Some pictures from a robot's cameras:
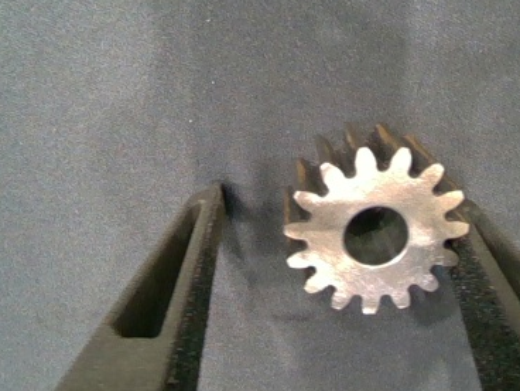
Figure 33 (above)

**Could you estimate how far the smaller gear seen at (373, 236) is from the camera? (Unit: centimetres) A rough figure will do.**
By my estimate, the smaller gear seen at (373, 236) is 12 centimetres from the camera.

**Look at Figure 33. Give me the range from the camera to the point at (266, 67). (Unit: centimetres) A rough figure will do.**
The range from the camera to the point at (266, 67) is 12 centimetres.

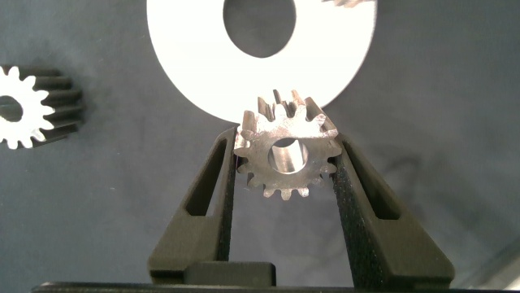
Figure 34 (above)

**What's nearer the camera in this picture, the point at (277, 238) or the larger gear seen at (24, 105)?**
Of the point at (277, 238) and the larger gear seen at (24, 105), the shallower in depth is the larger gear seen at (24, 105).

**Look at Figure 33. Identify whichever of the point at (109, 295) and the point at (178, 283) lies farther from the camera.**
Depth comparison of the point at (109, 295) and the point at (178, 283): the farther is the point at (109, 295).

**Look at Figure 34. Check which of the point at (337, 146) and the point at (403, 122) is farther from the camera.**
Measured from the camera, the farther of the point at (337, 146) and the point at (403, 122) is the point at (403, 122).

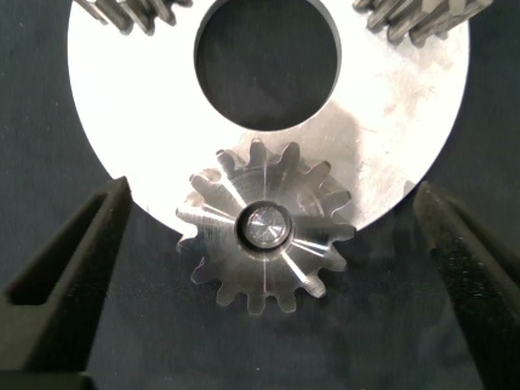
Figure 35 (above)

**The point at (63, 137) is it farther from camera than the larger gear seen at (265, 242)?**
yes

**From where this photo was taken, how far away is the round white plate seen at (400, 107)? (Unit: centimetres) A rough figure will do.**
Looking through the camera, the round white plate seen at (400, 107) is about 14 centimetres away.

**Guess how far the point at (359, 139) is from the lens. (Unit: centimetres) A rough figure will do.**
The camera depth at the point at (359, 139) is 14 centimetres.

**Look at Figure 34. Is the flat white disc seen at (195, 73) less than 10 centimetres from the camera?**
no

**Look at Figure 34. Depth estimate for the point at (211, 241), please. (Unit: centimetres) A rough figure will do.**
The camera sees the point at (211, 241) at a depth of 7 centimetres.

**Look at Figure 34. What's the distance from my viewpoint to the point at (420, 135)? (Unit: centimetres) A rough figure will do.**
The camera is separated from the point at (420, 135) by 19 centimetres.

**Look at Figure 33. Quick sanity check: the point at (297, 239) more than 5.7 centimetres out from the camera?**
yes

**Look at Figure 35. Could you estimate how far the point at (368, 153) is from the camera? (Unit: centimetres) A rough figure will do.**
The point at (368, 153) has a depth from the camera of 14 centimetres.

